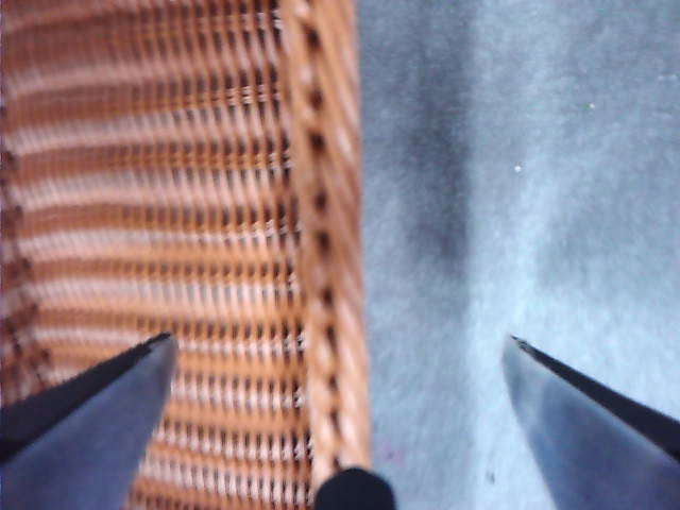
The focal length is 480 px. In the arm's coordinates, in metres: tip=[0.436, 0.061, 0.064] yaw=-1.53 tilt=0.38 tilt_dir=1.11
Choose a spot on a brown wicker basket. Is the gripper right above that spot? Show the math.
Brown wicker basket: pixel (181, 188)
Where the gripper would land: (387, 303)
Gap right in the picture ≈ -0.073 m
Gap up in the picture ≈ 0.040 m
Picture right, in the arm's axes = (cos(yaw), sin(yaw)) = (cos(-1.53), sin(-1.53)) = (0.041, -0.999)
Picture up, in the arm's axes = (-sin(yaw), cos(yaw)) = (0.999, 0.041)
Move = gap right · picture right + gap up · picture up = -0.073 · (0.041, -0.999) + 0.040 · (0.999, 0.041) = (0.037, 0.075) m
Target = tip + move = (0.436, 0.061) + (0.037, 0.075) = (0.473, 0.136) m
Distance to move = √(0.037² + 0.075²) = 0.084 m
Lined up (within 0.02 m)? 0.084 ≥ 0.02, so no
